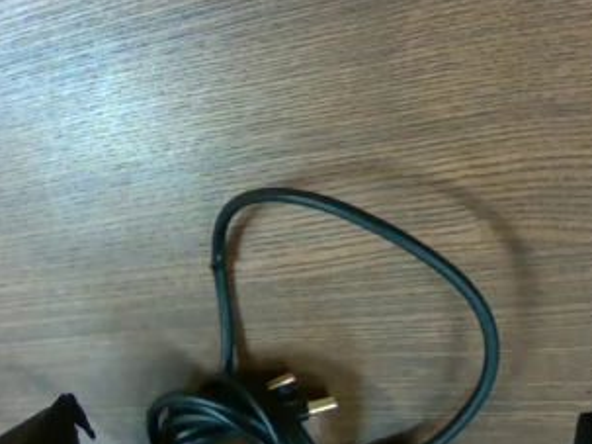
Q: depth check: the spot at (581, 333) vs the spot at (47, 351), which is farther
A: In this photo, of the spot at (581, 333) and the spot at (47, 351), the more distant one is the spot at (47, 351).
Q: depth check: the spot at (235, 411) vs the spot at (579, 32), which is farther
A: In this photo, of the spot at (235, 411) and the spot at (579, 32), the more distant one is the spot at (235, 411).
Q: How far away from the viewer does the spot at (264, 304) sit?
A: The depth at the spot at (264, 304) is 27.8 centimetres.
Q: I'd like the distance from the camera to the spot at (139, 106).
A: The spot at (139, 106) lies at roughly 27.2 centimetres from the camera.
Q: Give me the range from the camera to the spot at (444, 192).
A: Relative to the camera, the spot at (444, 192) sits at a depth of 24.2 centimetres.
Q: Give an estimate of the distance between the spot at (235, 411) and the spot at (264, 304).
A: distance from the spot at (235, 411) to the spot at (264, 304) is roughly 4.7 centimetres
